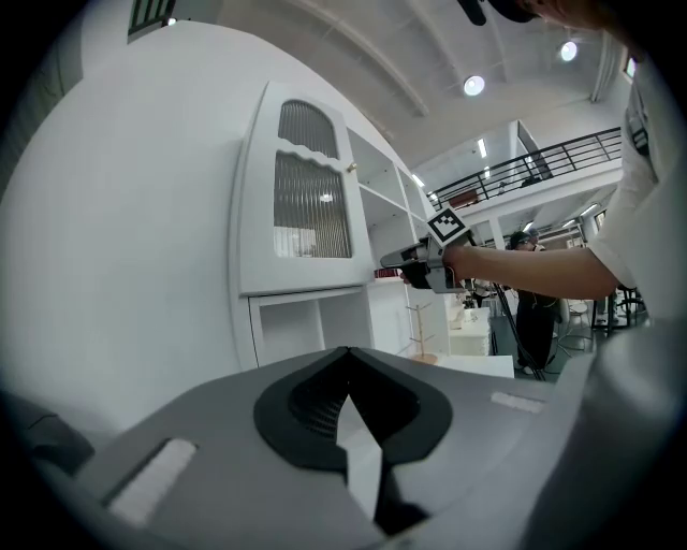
* **depth of pixel (x=273, y=234) (mm):** 258
* **more distant: the door at pixel (x=312, y=210) or pixel (x=215, y=201):** pixel (x=215, y=201)
* **sensor-to-pixel (x=386, y=289) distance (mm):** 913
* **measured depth of pixel (x=344, y=337) (mm):** 479
* **distance from camera to pixel (x=461, y=159) (mm):** 3792
* **viewer distance to pixel (x=472, y=334) (mm):** 1028
